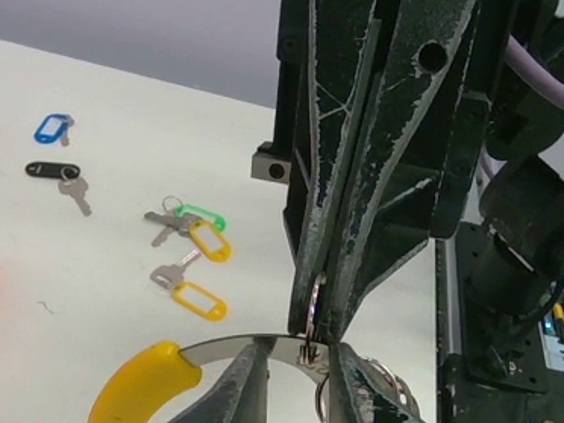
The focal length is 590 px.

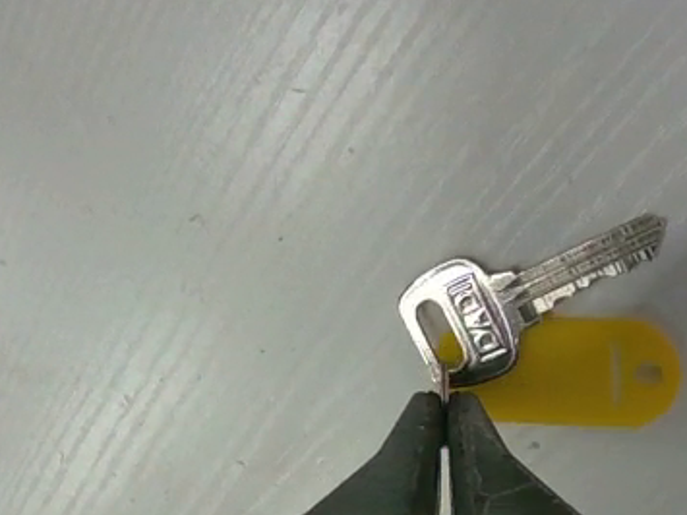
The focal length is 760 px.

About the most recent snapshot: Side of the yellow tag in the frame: right.
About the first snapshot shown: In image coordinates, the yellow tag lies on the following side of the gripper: left.
